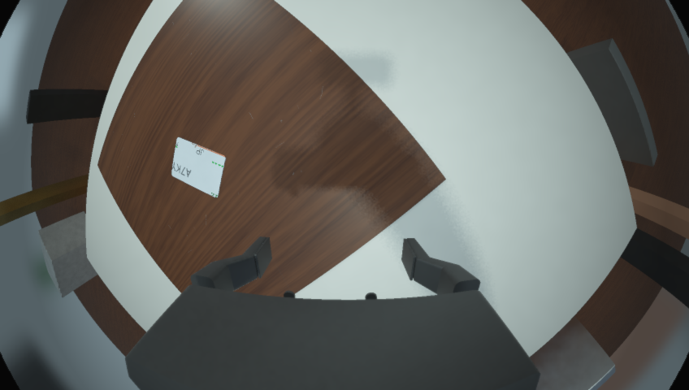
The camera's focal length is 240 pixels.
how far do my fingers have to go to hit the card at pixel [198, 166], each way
17.5 cm to the left, 4.7 cm up, 11.0 cm forward

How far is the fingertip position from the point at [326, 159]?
roughly 10.9 cm

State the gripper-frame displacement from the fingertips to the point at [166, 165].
23.8 cm to the left, 5.1 cm up, 11.7 cm forward

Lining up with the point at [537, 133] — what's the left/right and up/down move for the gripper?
22.9 cm to the right, 9.4 cm up

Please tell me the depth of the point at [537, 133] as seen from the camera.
roughly 20.2 cm

